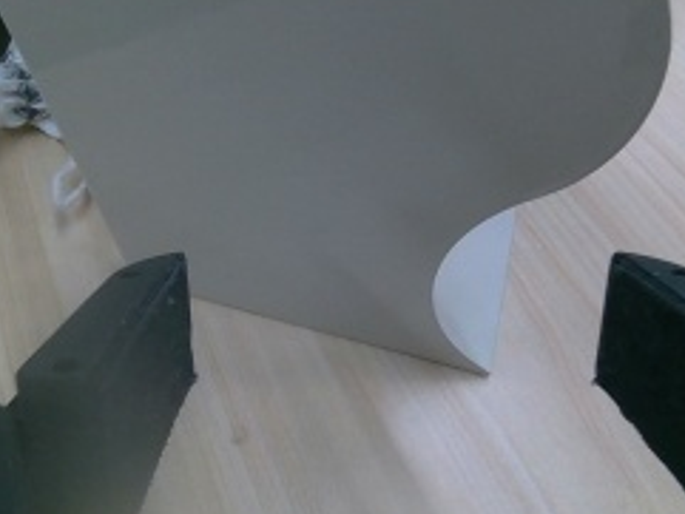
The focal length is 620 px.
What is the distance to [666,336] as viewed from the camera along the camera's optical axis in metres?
0.082

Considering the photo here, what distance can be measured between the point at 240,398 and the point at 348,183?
0.313ft

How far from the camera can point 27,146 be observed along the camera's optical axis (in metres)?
0.275

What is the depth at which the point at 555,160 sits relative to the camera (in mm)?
132

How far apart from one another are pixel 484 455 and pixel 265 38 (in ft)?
0.491

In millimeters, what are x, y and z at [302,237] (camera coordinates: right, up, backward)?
(-12, 6, -184)

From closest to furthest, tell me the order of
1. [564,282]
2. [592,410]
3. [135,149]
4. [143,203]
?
[135,149] → [143,203] → [592,410] → [564,282]

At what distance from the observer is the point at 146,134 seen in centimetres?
16.8

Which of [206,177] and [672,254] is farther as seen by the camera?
[672,254]

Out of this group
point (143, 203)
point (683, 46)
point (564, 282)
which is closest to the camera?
point (143, 203)

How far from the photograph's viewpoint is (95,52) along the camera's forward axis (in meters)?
0.149

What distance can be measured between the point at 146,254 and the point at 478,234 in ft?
0.431

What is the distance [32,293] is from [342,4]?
6.92 inches

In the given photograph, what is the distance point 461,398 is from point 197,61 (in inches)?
5.60

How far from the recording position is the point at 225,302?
0.760 ft

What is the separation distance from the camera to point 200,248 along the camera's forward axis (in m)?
0.207

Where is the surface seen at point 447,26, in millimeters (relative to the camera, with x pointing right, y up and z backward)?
(20, 44, -117)

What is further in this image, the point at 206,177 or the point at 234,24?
the point at 206,177

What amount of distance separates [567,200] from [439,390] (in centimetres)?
10.7

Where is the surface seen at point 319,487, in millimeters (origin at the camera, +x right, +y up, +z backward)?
(-7, -74, -199)

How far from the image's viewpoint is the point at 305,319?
223 mm

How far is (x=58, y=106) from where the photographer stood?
16.8 cm

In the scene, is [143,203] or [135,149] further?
[143,203]
